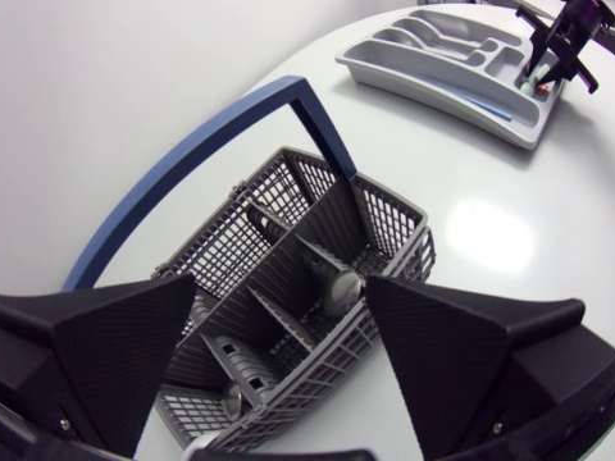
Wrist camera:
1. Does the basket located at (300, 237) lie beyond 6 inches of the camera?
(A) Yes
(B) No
A
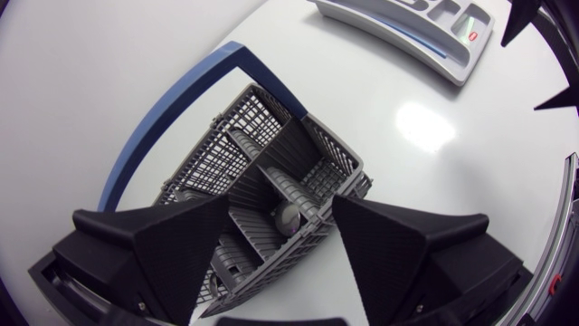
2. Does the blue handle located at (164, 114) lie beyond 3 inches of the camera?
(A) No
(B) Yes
B
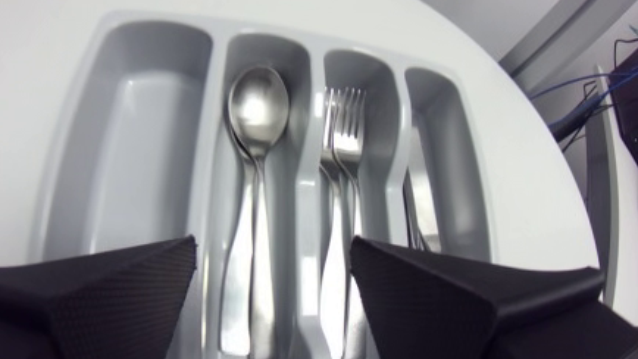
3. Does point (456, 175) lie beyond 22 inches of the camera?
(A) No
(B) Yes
A
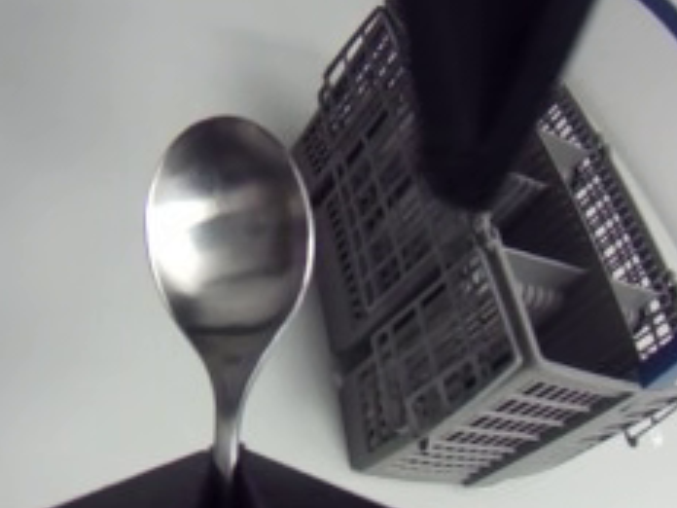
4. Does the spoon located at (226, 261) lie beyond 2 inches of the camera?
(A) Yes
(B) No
A
